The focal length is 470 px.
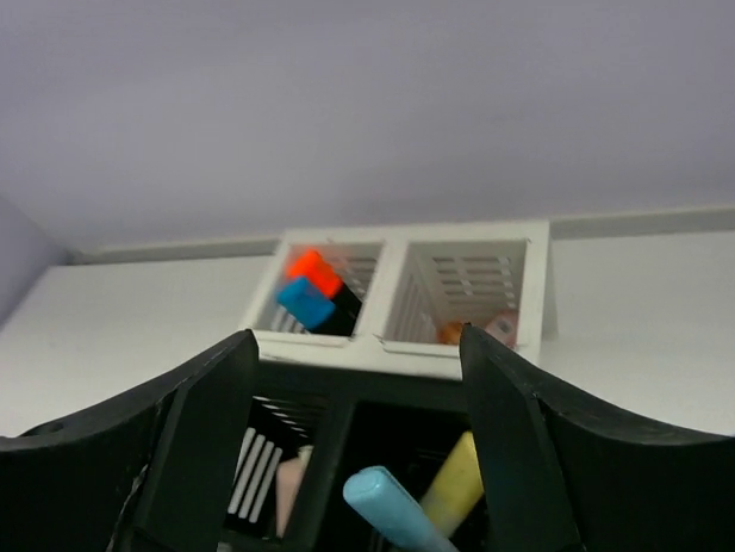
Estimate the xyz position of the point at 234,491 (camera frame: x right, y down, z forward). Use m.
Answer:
(-0.083, 0.134, 0.292)

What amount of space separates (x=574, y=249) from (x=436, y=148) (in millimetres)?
153

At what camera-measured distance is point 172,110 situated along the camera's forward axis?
461mm

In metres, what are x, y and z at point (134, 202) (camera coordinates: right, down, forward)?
(-0.294, -0.093, 0.594)

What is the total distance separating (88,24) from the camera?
406 millimetres

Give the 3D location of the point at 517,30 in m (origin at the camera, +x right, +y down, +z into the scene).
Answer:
(0.107, -0.175, 0.331)

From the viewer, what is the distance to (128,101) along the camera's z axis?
46.5cm

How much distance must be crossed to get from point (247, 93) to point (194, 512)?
0.40 metres

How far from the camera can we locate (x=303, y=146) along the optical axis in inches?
18.13

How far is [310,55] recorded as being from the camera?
1.254 feet

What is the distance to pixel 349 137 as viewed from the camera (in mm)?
440

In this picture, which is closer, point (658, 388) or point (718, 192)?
point (658, 388)

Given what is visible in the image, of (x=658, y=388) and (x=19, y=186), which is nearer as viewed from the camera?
(x=658, y=388)

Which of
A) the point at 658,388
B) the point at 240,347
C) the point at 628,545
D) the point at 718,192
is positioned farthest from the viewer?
the point at 718,192

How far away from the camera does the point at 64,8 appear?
0.40m

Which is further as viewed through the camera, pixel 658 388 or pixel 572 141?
pixel 572 141

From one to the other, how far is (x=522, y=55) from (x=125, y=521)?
0.37 m

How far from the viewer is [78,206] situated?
629 millimetres

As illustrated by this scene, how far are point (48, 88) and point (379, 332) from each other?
44.7 cm

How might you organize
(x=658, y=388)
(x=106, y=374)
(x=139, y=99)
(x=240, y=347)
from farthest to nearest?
(x=106, y=374), (x=139, y=99), (x=658, y=388), (x=240, y=347)

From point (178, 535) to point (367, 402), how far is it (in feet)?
0.53

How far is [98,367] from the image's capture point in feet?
1.74

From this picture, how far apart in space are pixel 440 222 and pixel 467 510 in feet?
1.05
